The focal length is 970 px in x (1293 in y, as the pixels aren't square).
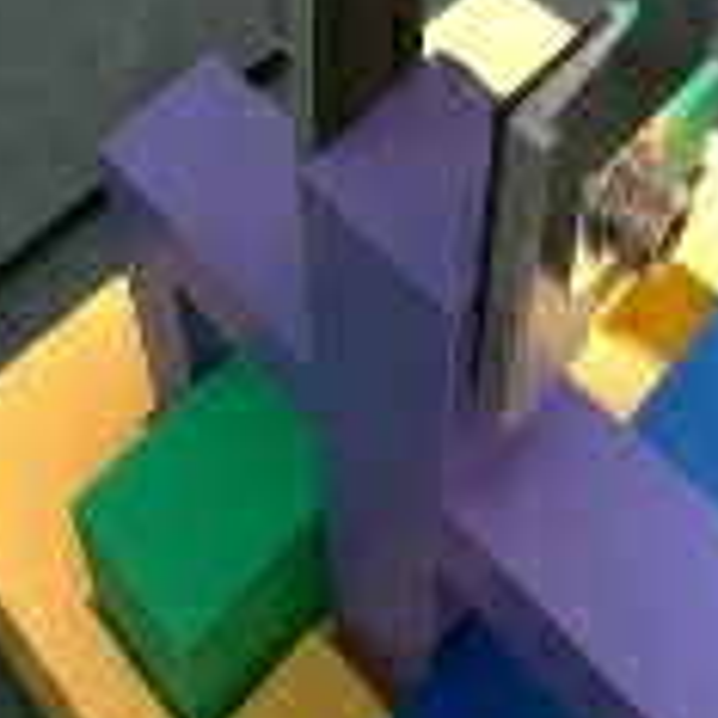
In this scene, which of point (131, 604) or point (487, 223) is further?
point (131, 604)

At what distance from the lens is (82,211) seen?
0.36 metres

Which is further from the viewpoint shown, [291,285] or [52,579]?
[52,579]

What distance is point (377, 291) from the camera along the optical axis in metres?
0.14

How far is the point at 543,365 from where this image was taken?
0.450ft

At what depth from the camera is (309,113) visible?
0.463 feet

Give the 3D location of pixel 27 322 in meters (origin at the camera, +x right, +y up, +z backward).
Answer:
(-0.114, 0.009, -0.333)

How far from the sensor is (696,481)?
0.20m

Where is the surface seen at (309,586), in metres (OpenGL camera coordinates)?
(-0.011, -0.037, -0.207)

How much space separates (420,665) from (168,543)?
2.11 inches

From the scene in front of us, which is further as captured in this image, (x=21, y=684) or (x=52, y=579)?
(x=21, y=684)

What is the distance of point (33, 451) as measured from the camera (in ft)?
0.78

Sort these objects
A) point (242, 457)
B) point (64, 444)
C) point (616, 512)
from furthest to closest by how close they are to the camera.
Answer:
point (64, 444), point (242, 457), point (616, 512)

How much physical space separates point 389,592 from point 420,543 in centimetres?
2.2

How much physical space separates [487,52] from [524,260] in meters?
0.22

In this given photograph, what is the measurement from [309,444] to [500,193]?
94mm

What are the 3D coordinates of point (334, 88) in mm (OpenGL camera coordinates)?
(-3, 29, -141)

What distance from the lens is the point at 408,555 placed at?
0.560 ft

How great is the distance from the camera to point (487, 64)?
321mm

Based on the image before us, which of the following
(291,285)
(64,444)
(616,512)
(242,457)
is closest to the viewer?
(616,512)

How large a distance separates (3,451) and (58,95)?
14.2cm

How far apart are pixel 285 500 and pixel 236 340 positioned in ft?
0.09

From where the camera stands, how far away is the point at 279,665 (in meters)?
0.21
